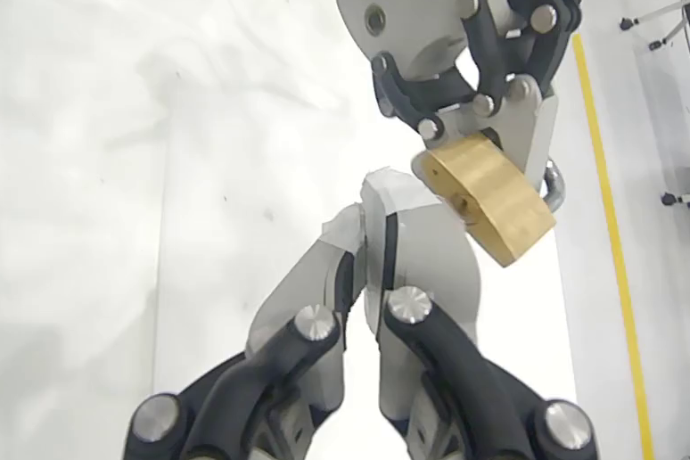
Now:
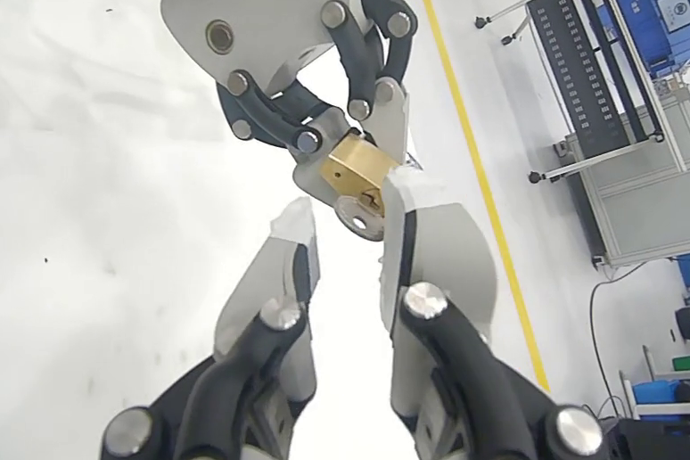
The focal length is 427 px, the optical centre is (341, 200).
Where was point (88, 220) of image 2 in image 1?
[257, 172]
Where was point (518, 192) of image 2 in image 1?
[647, 213]
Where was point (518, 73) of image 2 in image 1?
[664, 83]
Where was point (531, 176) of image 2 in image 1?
[665, 198]
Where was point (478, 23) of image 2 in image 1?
[623, 25]
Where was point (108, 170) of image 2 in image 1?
[275, 134]
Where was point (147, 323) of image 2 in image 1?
[292, 263]
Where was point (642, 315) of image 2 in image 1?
out of view
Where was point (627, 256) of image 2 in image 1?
out of view
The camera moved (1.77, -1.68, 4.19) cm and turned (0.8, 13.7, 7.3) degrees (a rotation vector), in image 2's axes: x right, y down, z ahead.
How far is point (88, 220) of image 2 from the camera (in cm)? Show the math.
In image 1: (257, 172)
Lens distortion: too large to triangulate
Estimated depth ≈ 26.4 cm
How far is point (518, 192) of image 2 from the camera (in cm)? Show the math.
In image 1: (647, 213)
Lens distortion: too large to triangulate
Estimated depth ≈ 244.9 cm
